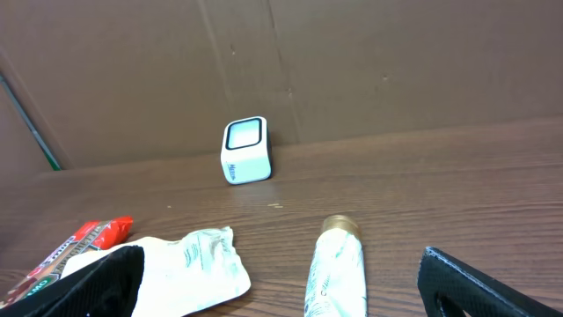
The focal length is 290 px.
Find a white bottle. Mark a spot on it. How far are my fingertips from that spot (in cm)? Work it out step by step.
Where the fingertips would meet: pixel (278, 262), depth ≈ 9.5 cm
White bottle: pixel (335, 294), depth ≈ 24.0 cm
Ahead = object depth − fingertip depth = 24.0 − 9.5 = 14.5 cm
Right of the fingertips ≈ 4.8 cm
Down from the fingertips ≈ 8.1 cm
Straight-line distance = √(ahead² + right² + down²) = √(14.5² + 4.8² + 8.1²) = 17.3 cm
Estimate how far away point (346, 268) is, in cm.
26.8
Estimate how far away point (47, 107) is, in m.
0.857
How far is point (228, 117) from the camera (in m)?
0.686
